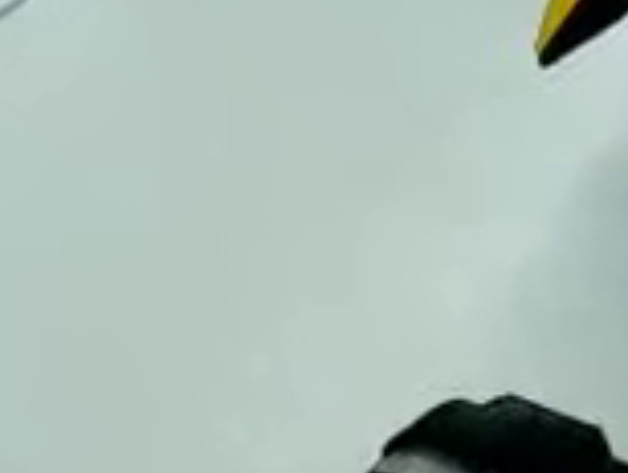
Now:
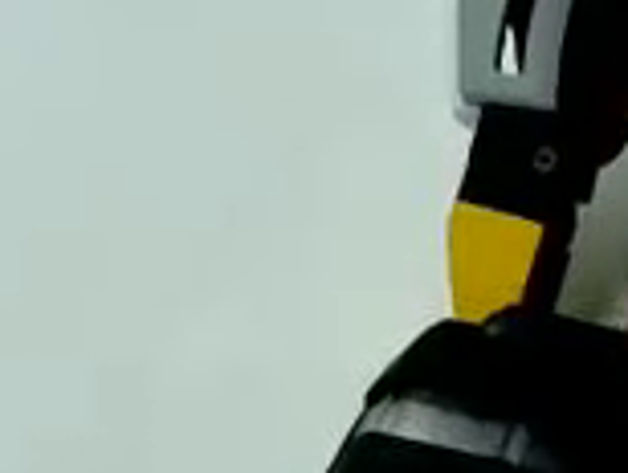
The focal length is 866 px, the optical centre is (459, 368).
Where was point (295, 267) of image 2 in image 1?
[335, 332]
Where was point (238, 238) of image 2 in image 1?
[288, 300]
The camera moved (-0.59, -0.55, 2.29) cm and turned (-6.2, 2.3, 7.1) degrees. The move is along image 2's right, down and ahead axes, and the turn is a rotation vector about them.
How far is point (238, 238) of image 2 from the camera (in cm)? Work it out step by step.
In image 1: (288, 300)
Lens distortion: too large to triangulate
Depth ≈ 23.3 cm
